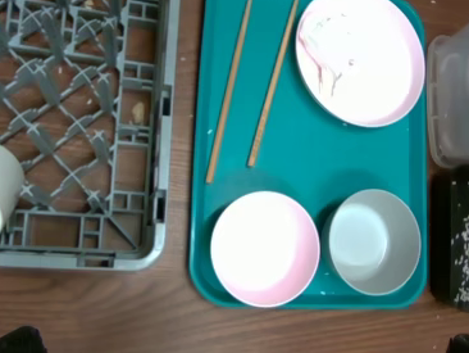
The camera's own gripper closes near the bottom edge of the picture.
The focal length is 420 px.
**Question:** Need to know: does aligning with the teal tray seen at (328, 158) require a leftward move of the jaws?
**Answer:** No

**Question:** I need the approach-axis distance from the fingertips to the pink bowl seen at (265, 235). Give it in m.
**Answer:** 0.330 m

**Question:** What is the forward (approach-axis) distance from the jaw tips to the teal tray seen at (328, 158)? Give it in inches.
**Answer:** 16.6 in

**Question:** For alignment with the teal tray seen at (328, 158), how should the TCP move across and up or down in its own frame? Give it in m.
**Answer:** Right 0.102 m and down 0.107 m

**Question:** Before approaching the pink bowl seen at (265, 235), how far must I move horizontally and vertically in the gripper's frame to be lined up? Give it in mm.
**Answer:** Right 21 mm and down 164 mm

